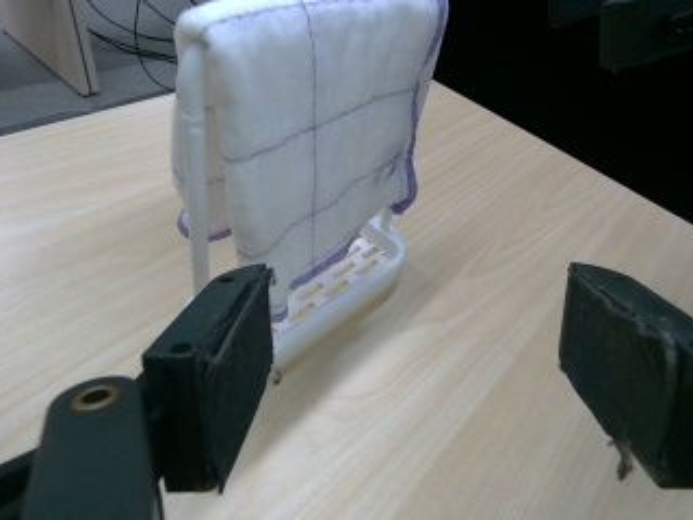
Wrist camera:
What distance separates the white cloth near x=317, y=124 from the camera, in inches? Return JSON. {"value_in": 7.5}
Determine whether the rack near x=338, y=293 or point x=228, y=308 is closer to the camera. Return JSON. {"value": "point x=228, y=308"}
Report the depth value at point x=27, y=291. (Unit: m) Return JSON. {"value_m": 0.295}
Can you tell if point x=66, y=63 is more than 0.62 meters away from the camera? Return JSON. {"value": true}
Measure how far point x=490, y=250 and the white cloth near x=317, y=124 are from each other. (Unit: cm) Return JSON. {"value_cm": 24.9}
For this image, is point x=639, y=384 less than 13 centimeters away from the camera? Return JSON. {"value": true}
